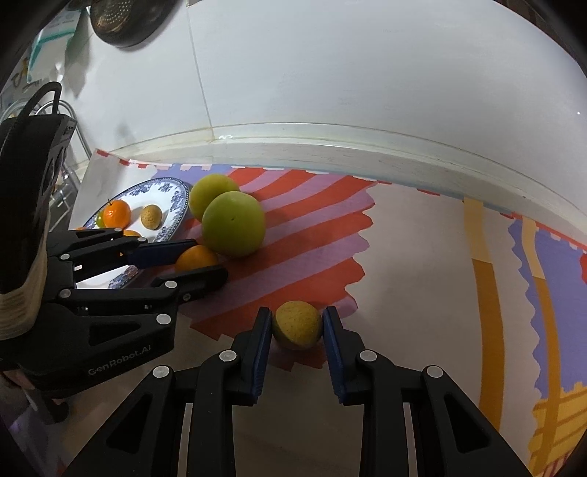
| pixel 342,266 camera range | 16.3 centimeters |
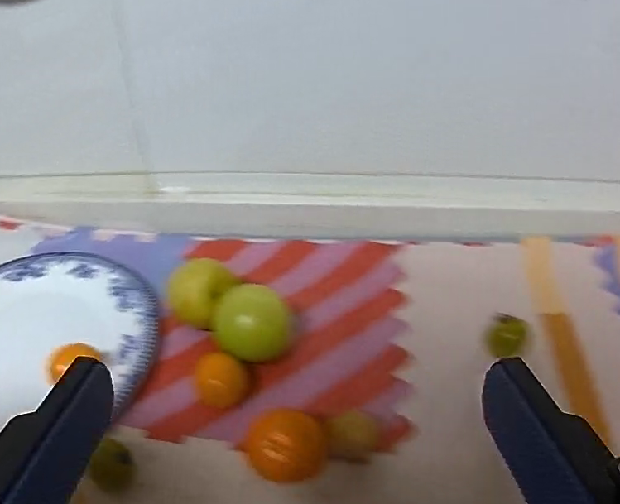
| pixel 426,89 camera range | 34.9 centimeters |
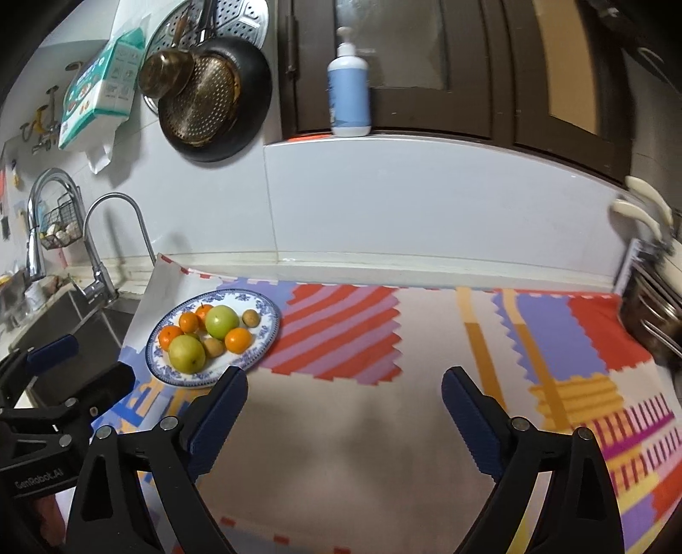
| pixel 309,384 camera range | 28.6 centimeters |
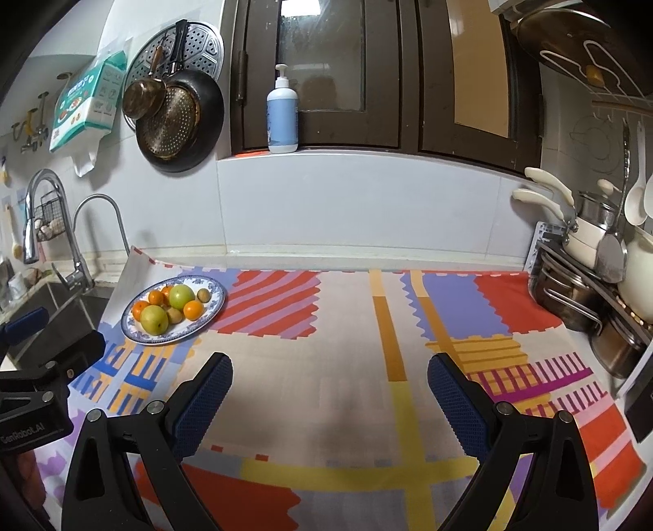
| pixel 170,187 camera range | 45.0 centimeters |
